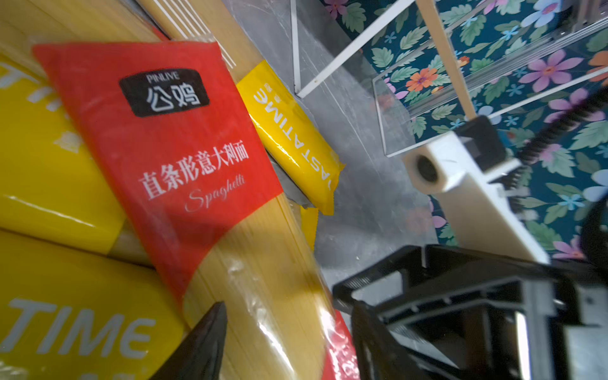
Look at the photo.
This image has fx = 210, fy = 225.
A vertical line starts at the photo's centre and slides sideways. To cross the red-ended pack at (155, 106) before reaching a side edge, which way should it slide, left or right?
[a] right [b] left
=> b
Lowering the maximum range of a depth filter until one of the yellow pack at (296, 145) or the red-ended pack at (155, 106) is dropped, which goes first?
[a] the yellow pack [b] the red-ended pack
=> a
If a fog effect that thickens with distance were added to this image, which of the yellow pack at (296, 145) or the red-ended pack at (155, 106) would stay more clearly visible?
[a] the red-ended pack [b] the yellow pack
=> a
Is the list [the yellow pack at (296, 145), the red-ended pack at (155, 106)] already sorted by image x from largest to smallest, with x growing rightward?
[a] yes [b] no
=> a
